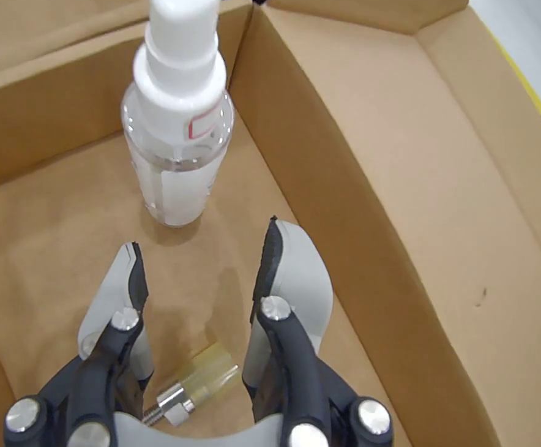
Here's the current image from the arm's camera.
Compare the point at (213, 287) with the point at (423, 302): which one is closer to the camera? The point at (423, 302) is closer.
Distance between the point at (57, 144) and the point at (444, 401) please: Just about 26.9 centimetres.
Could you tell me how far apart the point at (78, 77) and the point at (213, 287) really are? I'd say 13.8 centimetres.
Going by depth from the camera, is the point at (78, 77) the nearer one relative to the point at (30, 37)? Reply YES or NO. YES
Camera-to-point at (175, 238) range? The camera is 18.4 centimetres from the point at (175, 238).
